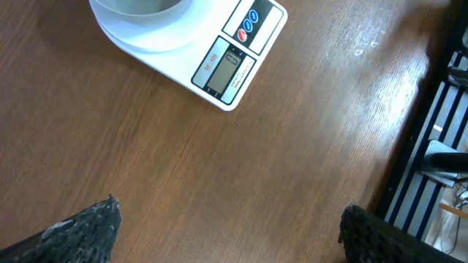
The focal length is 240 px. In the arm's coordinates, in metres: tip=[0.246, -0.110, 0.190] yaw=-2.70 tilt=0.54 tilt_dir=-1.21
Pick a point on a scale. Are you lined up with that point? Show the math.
Scale: pixel (227, 66)
Spot straight below the gripper: (224, 172)
Gap right in the picture: about 0.001 m
Gap up in the picture: about 0.129 m
Picture right, in the arm's axes = (cos(yaw), sin(yaw)) = (cos(-2.70), sin(-2.70)) = (-0.904, -0.427)
Picture up, in the arm's axes = (-sin(yaw), cos(yaw)) = (0.427, -0.904)
Move = gap right * picture right + gap up * picture up = 0.001 * (-0.904, -0.427) + 0.129 * (0.427, -0.904) = (0.054, -0.117) m
New position = tip + move = (0.246, -0.110) + (0.054, -0.117) = (0.300, -0.227) m
Length of the move = sqrt(0.054^2 + (-0.117)^2) = 0.129 m
Lined up (within 0.02 m)? 0.129 >= 0.02, so no
